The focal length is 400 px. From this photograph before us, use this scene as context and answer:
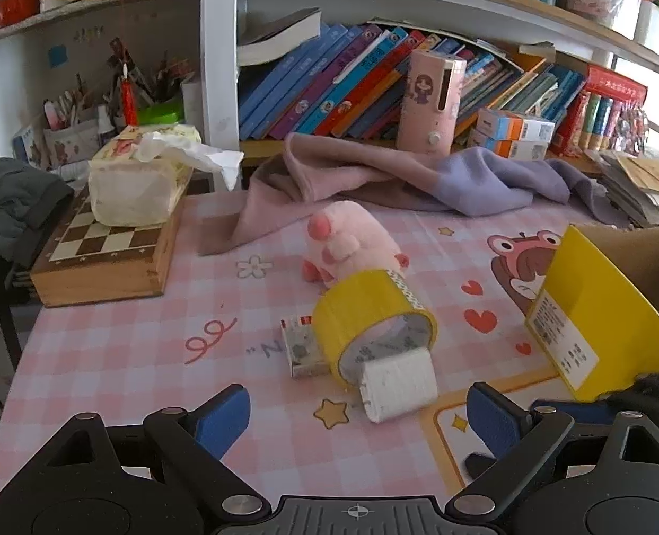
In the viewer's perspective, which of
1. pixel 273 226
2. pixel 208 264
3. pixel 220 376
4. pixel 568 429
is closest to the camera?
pixel 568 429

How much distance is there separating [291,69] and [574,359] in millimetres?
525

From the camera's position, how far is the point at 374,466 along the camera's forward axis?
24.4cm

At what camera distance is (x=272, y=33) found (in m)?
0.46

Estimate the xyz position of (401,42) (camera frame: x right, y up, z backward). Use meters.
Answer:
(0.102, 0.349, -0.531)

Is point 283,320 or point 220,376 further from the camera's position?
point 283,320

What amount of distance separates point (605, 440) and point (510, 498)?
3.7 cm

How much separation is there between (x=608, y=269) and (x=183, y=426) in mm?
298

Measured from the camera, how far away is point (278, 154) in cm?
53.5

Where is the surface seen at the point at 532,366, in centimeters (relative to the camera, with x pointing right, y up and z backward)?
(18.1, -8.8, -31.4)

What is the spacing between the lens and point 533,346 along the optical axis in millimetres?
335

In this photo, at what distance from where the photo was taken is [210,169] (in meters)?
0.35

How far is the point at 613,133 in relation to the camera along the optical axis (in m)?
0.62

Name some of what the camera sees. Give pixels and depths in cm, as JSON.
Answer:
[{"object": "white charger block", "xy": [398, 389], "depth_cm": 26.2}, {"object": "wooden chessboard case", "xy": [110, 257], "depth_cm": 33.7}, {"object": "yellow cardboard box", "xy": [624, 310], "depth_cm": 23.3}, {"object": "small printed box", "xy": [300, 352], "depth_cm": 30.2}, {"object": "pink plush toy", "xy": [348, 246], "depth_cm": 34.4}, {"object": "purple cloth", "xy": [412, 183], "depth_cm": 49.0}]

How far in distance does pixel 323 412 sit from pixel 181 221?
31.5 centimetres

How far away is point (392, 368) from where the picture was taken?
0.870ft

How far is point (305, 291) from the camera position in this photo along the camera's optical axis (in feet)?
1.26

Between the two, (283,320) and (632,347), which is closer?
(632,347)
